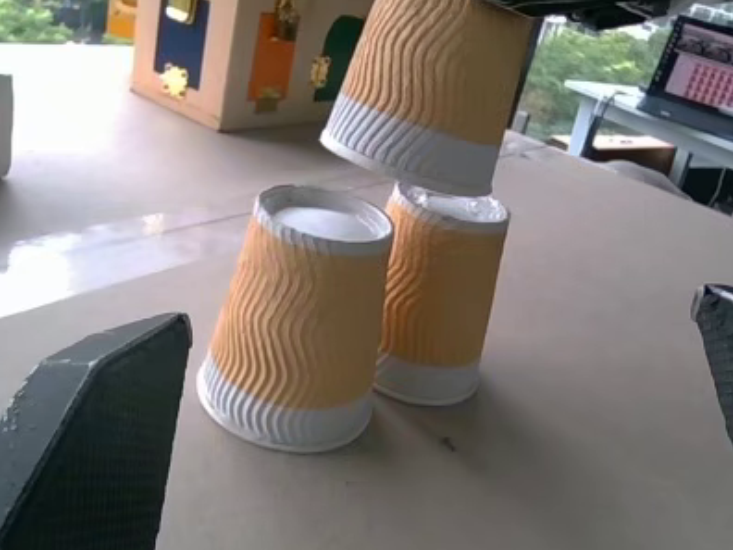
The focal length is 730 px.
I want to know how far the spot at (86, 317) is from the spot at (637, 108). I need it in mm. ~1385 mm.
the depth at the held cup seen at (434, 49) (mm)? ~272 mm.
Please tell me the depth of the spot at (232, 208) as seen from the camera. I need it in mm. ~477 mm.
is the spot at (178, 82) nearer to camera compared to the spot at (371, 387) Nope.
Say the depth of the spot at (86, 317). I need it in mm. ~332 mm.
